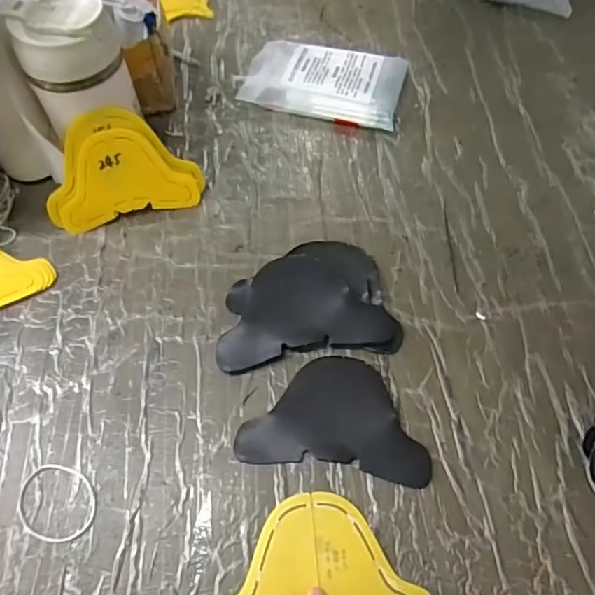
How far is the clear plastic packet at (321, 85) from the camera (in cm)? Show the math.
Endpoints: (248, 69), (400, 96)
Actual size: about 17.5 cm
Apparent size = sqrt((400 - 248)^2 + (96 - 69)^2) = 154 px
Focal length: about 510 px
Distance = focal length * actual size / apparent size = 510 * 17.5 / 154 = 58.0 cm
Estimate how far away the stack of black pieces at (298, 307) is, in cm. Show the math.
Endpoints: (216, 350), (401, 326)
Actual size: about 16.2 cm
Apparent size = sqrt((401 - 216)^2 + (350 - 326)^2) = 187 px
Distance = focal length * actual size / apparent size = 510 * 16.2 / 187 = 44.2 cm
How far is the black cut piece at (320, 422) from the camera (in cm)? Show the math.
Endpoints: (235, 435), (432, 464)
Actual size: about 15.4 cm
Apparent size = sqrt((432 - 235)^2 + (464 - 435)^2) = 199 px
Distance = focal length * actual size / apparent size = 510 * 15.4 / 199 = 39.5 cm
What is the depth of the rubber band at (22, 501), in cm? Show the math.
Endpoints: (17, 503), (97, 503)
Actual size: about 5.7 cm
Apparent size = 97 - 17 = 80 px
Distance = focal length * actual size / apparent size = 510 * 5.7 / 80 = 36.3 cm
